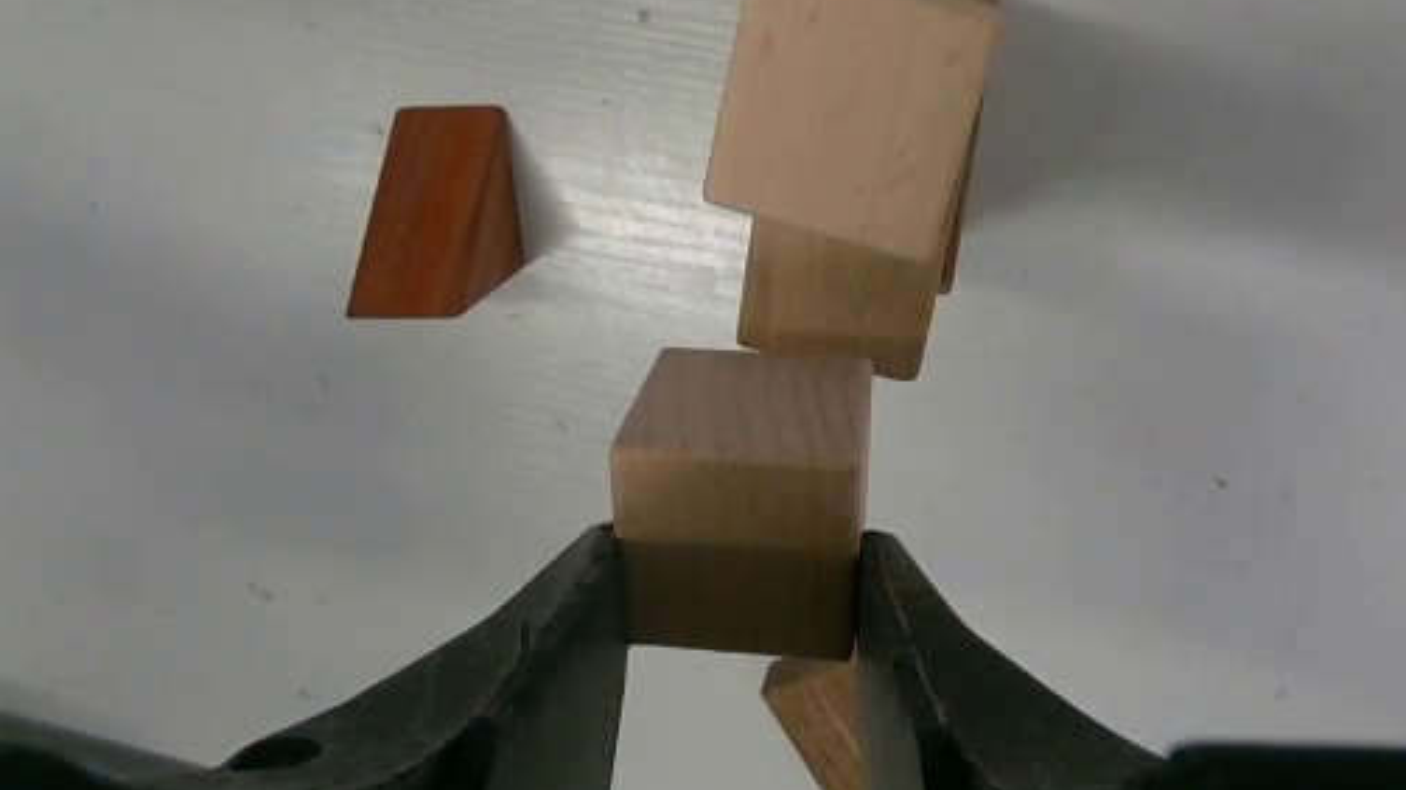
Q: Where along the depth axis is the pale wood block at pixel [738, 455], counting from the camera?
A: 0.127 meters
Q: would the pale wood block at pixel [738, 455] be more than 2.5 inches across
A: No
